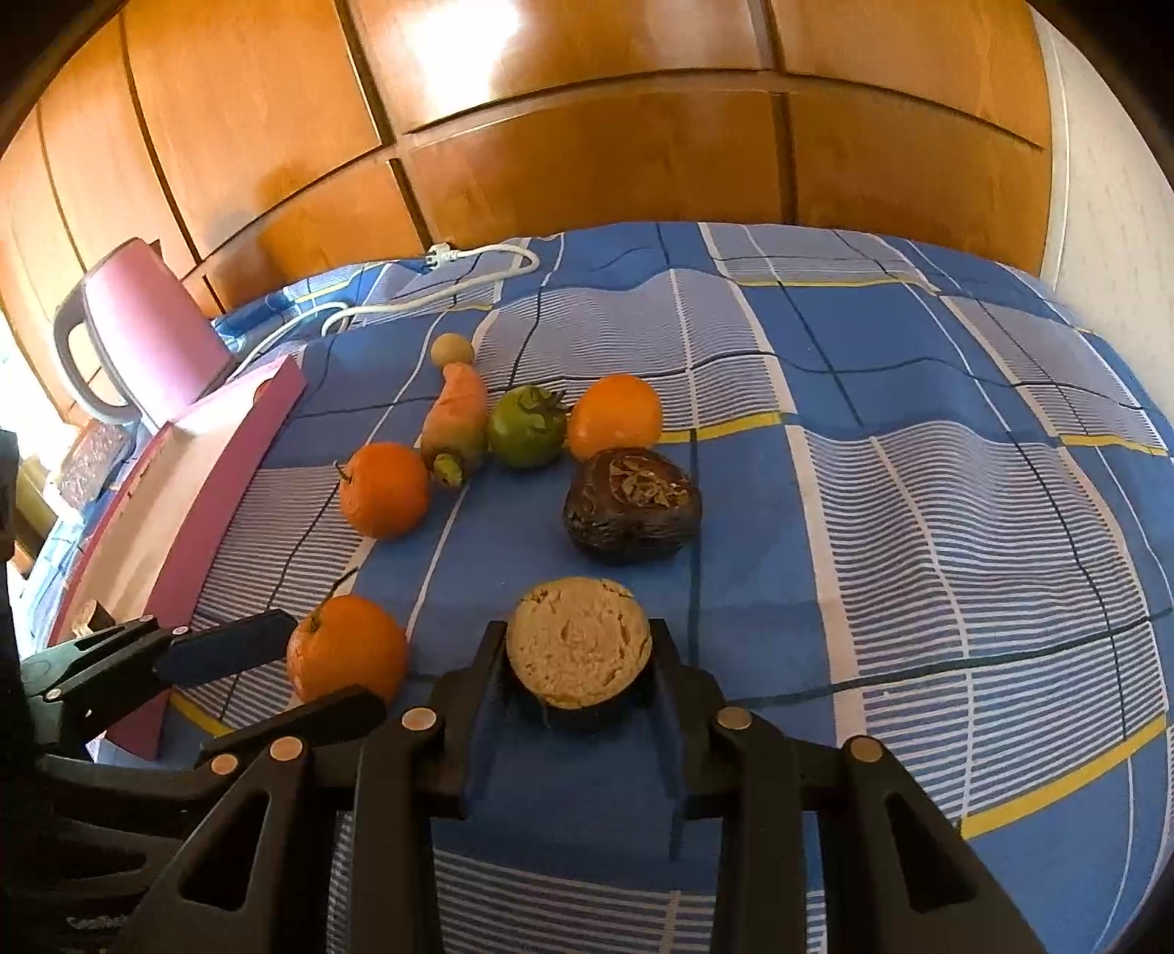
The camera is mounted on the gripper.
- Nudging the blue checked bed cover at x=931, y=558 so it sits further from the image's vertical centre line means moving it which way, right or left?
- right
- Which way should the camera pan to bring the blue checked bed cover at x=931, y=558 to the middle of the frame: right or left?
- right
